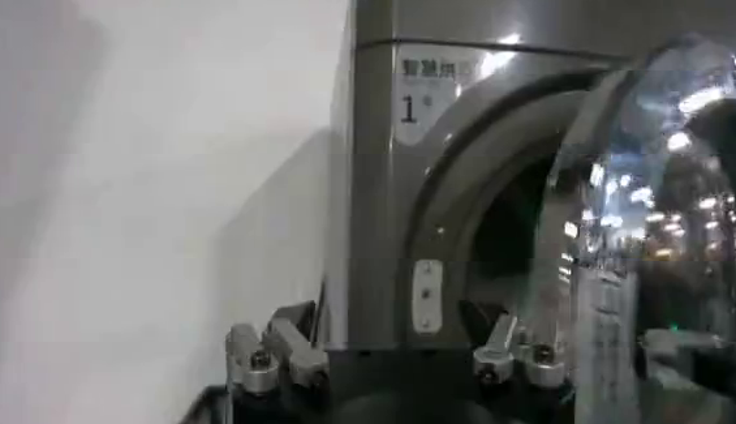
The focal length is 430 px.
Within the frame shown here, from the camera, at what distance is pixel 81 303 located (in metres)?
1.178

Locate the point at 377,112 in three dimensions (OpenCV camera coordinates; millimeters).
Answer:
(11, -120, 524)

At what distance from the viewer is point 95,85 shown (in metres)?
1.215

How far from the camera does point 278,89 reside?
1296mm

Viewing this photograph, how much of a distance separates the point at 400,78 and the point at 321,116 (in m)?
0.827

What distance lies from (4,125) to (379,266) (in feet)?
4.081

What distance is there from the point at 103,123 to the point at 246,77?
1.377ft

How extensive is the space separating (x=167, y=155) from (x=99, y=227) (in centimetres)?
27.0

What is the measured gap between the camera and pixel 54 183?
3.893 ft

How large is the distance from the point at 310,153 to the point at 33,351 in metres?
0.921

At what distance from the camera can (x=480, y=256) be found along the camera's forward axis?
0.537 m

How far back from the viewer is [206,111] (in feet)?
4.131

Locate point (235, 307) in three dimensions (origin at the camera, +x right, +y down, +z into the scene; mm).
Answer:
(-382, 274, 1240)

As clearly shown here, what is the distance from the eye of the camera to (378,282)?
0.510 m

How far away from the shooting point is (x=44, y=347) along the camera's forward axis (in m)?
1.155

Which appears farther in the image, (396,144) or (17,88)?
(17,88)

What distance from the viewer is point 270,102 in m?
1.290

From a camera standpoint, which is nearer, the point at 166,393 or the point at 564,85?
the point at 564,85

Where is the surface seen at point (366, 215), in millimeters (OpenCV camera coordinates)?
(-1, 5, 521)

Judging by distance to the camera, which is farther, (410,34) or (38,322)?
(38,322)

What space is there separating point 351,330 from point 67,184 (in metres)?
1.077
